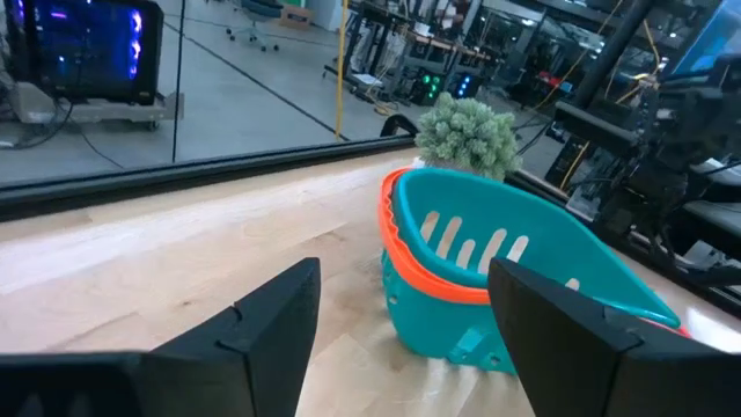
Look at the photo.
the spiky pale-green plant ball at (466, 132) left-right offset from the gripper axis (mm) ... right by 109
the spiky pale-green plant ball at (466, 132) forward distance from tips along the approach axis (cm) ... 40
